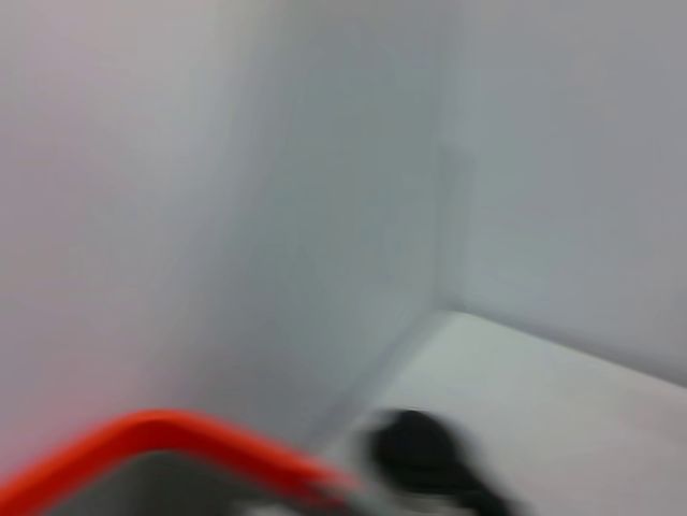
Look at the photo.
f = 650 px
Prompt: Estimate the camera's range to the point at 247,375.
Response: 49.2 cm

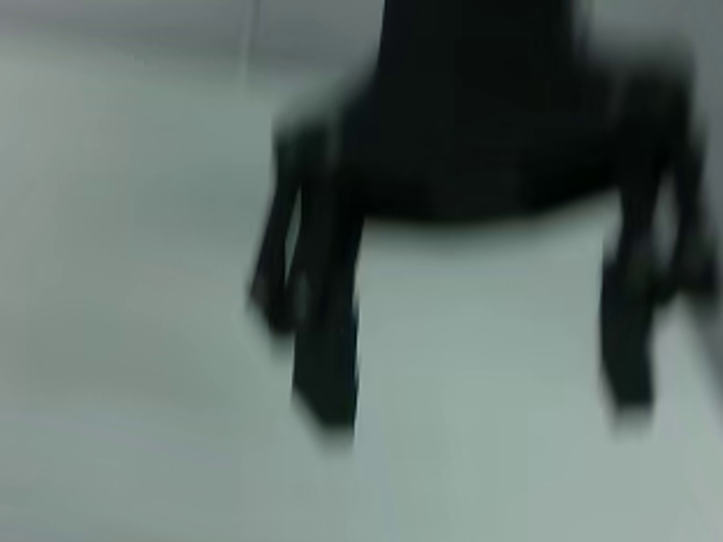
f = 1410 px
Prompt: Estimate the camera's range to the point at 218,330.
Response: 53.5 cm

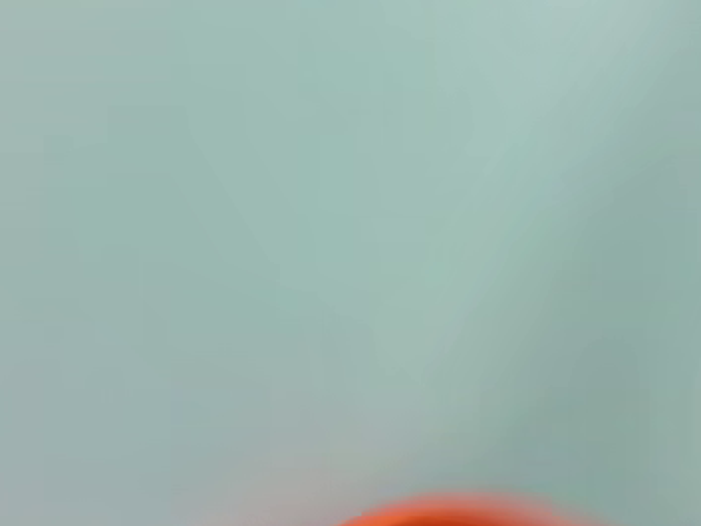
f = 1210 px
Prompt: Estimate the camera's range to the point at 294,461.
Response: 34.5 cm

